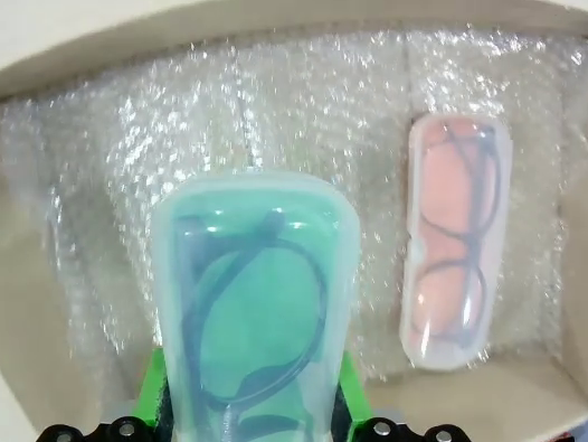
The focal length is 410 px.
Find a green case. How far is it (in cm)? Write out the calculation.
Position in the image: (254, 366)
Opposite edges: (163, 348), (344, 342)
Size in the image = √((344 − 163)² + (348 − 342)²) = 181 px
Real size ≈ 5.8 cm
Distance from the camera = focal length × real size / size in the image = 410 × 5.8 / 181 = 13.1 cm
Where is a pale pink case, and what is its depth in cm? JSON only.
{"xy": [454, 237], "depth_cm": 22.2}
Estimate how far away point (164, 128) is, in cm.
21.5
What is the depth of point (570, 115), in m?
0.196
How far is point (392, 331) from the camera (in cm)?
27.3
